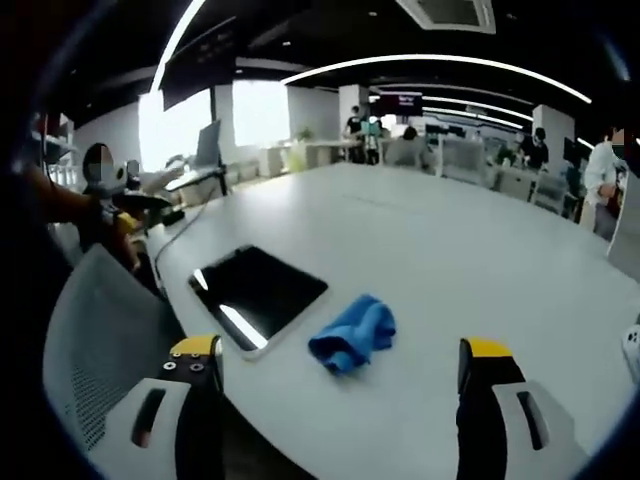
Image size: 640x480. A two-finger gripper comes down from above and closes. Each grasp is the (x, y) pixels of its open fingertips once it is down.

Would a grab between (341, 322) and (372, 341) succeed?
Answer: No

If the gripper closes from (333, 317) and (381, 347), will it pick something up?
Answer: Yes

